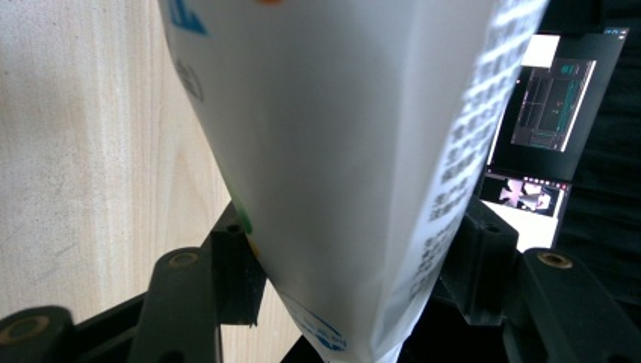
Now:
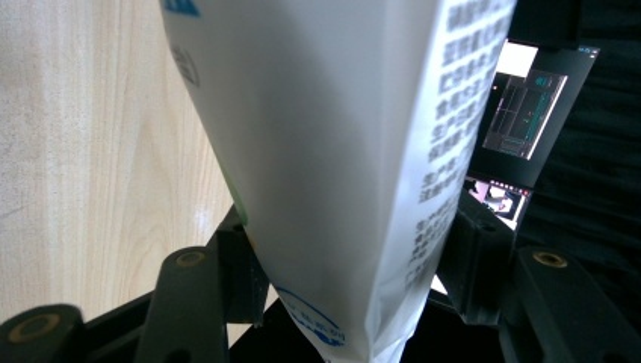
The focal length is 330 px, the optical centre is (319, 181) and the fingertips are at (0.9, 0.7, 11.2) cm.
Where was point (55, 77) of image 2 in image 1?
[97, 117]
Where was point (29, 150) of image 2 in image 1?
[77, 188]
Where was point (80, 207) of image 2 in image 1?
[125, 240]
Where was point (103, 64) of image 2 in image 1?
[138, 100]
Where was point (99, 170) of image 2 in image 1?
[140, 202]
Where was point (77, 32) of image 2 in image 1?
[114, 72]
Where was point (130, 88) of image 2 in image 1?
[164, 120]
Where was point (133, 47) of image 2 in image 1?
[165, 80]
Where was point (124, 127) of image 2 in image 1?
[161, 158]
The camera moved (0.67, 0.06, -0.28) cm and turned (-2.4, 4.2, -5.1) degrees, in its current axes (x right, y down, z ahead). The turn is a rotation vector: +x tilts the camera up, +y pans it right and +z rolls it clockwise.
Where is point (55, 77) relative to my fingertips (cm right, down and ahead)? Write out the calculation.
Same point in image 1: (97, 117)
Lens distortion: small
With the camera's turn undone = (97, 117) rotated by (2.4, -4.2, 5.1) degrees = (65, 77)
Shift in x = 65 - 55 = 10 px
Pixels from centre = 65 - 319 = -254 px
Depth = (focal length × move right - pixels from centre × move ahead) / shift = (330 × 0.67 - (-254) × (-0.28)) / 10 = (221.1 - 71.12) / 10 = 149.98 / 10 = 15.0 cm
Right of the camera ≈ -12.2 cm
Down from the camera ≈ -4.7 cm
From the fingertips = (right, down, depth) - fingertips = (-12.2, -4.7, 15.0) - (0.9, 0.7, 11.2) = (-13.1, -5.4, 3.8) cm
Between the fingers? no
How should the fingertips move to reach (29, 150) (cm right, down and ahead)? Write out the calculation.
Same point in image 1: (77, 188)
Lens distortion: small
With the camera's turn undone = (77, 188) rotated by (2.4, -4.2, 5.1) degrees = (38, 150)
Shift in x = 38 - 29 = 9 px, too small to triangulate
Estimated depth ≈ 14.5 cm
Right of the camera ≈ -12.9 cm
Down from the camera ≈ -1.4 cm
From the fingertips = (right, down, depth) - fingertips = (-12.9, -1.4, 14.5) - (0.9, 0.7, 11.2) = (-13.8, -2.1, 3.3) cm
Between the fingers? no
